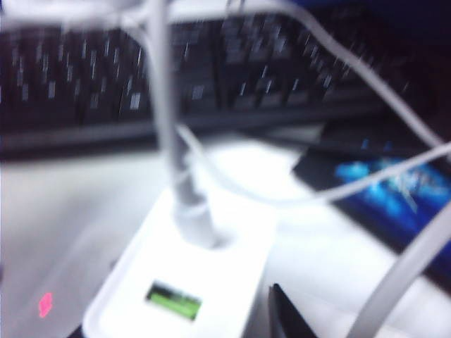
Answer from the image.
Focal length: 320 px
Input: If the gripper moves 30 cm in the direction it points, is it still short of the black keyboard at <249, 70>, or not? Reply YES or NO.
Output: NO.
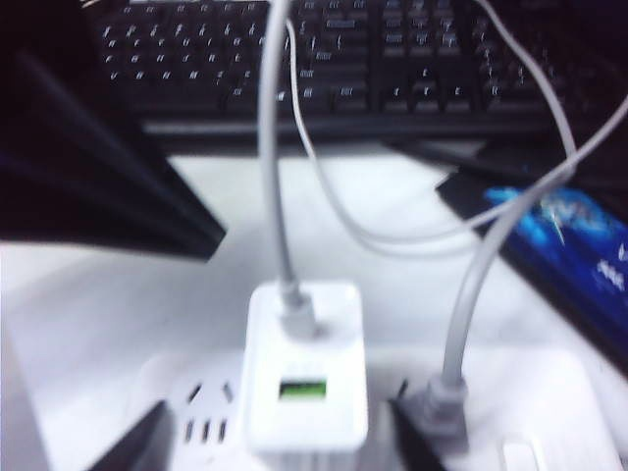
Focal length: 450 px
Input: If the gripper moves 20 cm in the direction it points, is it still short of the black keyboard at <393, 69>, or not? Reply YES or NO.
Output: YES.
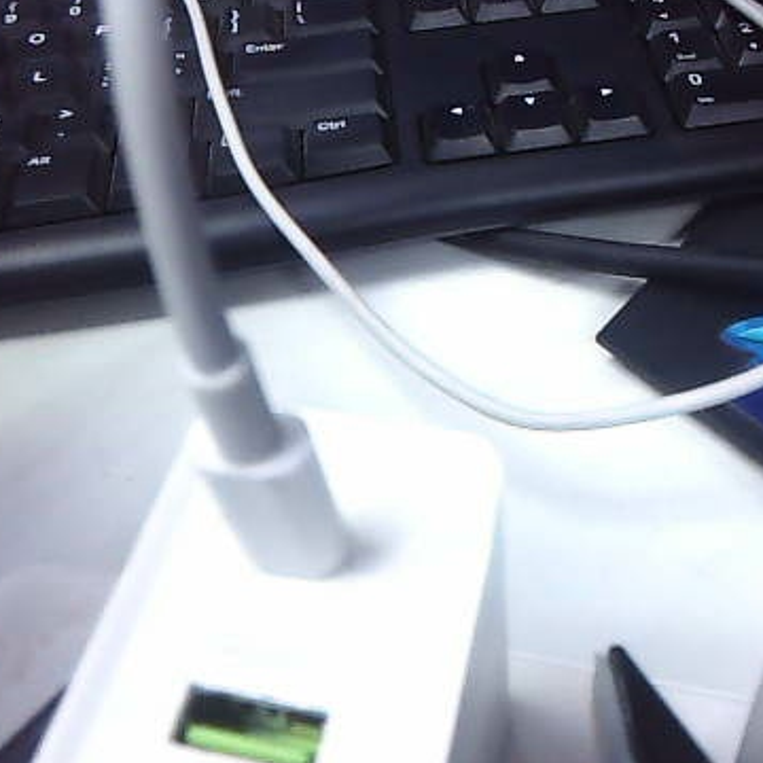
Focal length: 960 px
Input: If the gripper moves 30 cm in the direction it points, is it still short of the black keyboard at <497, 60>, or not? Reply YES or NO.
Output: NO.
